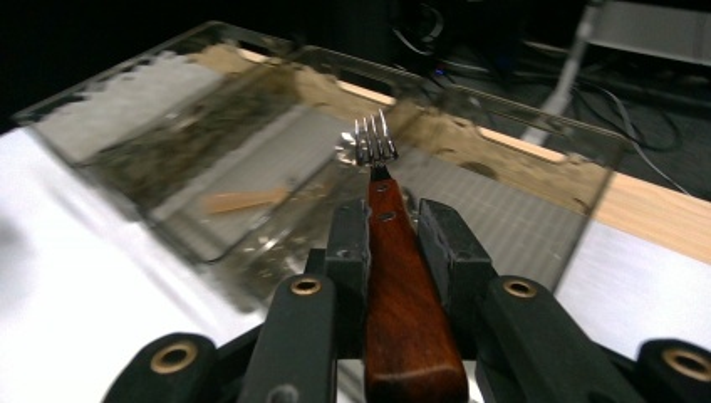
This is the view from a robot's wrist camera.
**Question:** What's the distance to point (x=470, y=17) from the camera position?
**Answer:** approximately 1571 mm

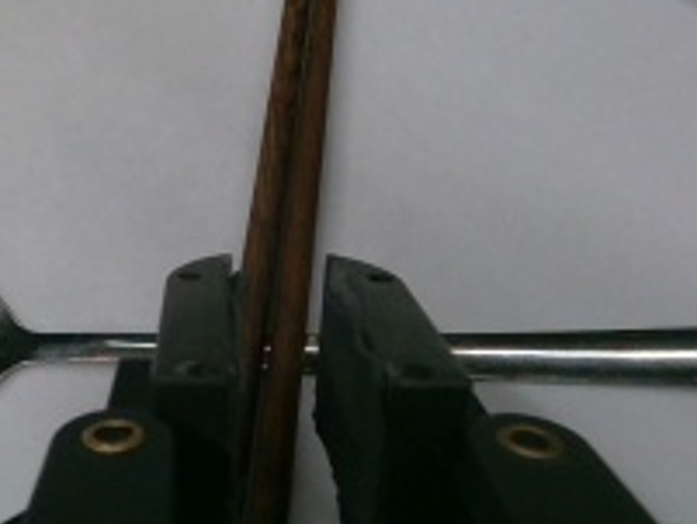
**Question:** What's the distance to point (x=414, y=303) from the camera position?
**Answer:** approximately 89 mm

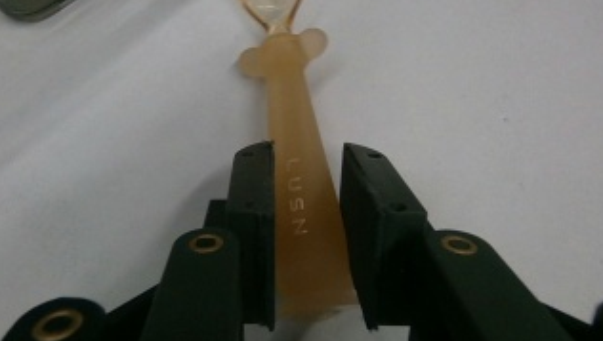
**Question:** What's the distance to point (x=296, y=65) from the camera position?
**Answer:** approximately 108 mm

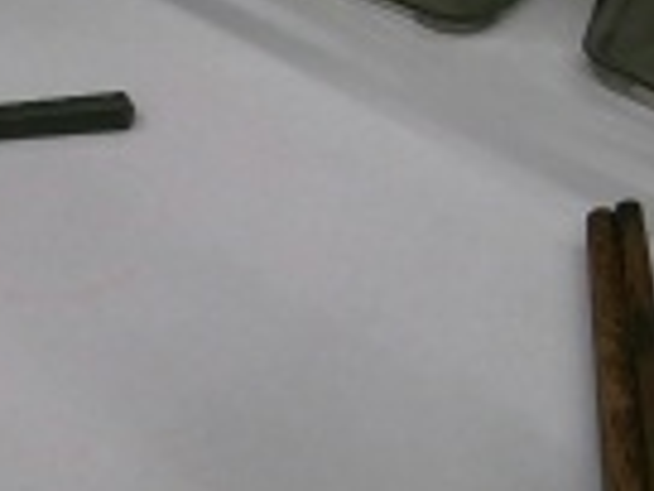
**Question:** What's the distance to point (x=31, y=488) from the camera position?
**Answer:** approximately 155 mm

